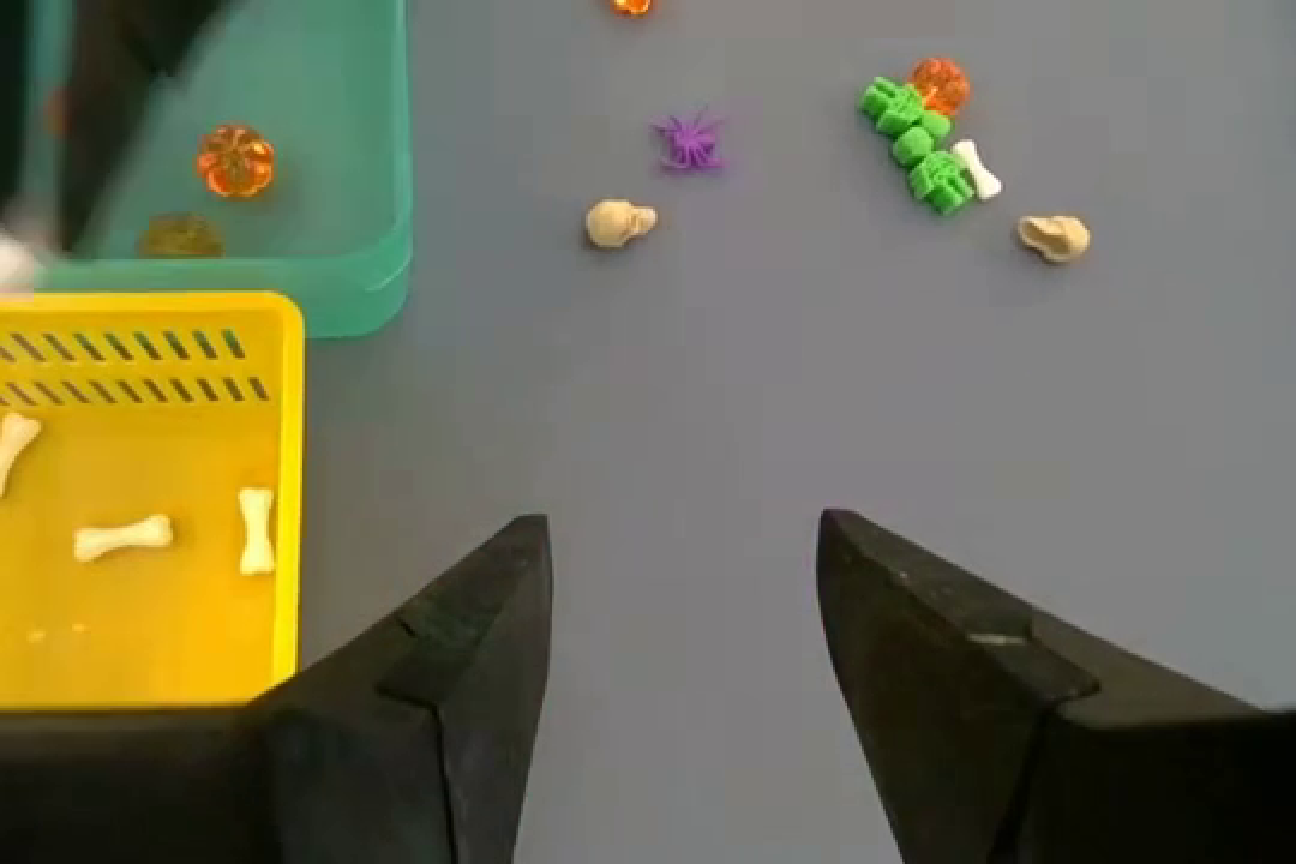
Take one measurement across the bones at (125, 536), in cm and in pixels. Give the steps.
Real span ≈ 2.7 cm
Opposite edges: (72, 546), (171, 528)
Span in the image = √((171 − 72)² + (546 − 528)²) = 101 px
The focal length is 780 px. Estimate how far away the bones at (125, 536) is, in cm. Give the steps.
Depth = focal length × real span ÷ span in the image = 780 × 2.7 ÷ 101 = 20.9 cm
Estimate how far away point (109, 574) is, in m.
0.220
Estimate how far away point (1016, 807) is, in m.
0.064
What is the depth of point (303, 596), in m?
0.228
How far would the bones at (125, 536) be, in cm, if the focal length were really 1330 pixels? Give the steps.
Depth = focal length × real span ÷ span in the image = 1330 × 2.7 ÷ 101 = 35.6 cm
